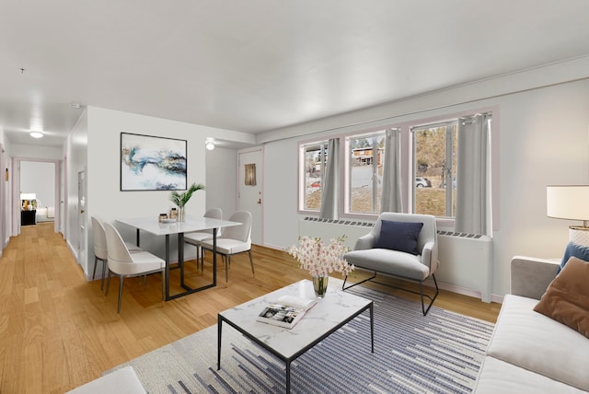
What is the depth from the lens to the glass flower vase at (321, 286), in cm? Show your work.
Opposite edges: (320, 275), (320, 297)
Actual span across the view ≈ 16.6 cm
Span in the image = 297 - 275 = 22 px
Focal length ≈ 270 px
Distance = focal length · actual span / span in the image = 270 · 16.6 / 22 = 203.7 cm
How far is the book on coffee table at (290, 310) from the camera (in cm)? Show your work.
Opposite edges: (257, 320), (317, 302)
Actual span across the view ≈ 40.7 cm
Span in the image = √((317 - 257)² + (320 - 302)²) = 63 px
Distance = focal length · actual span / span in the image = 270 · 40.7 / 63 = 174.4 cm
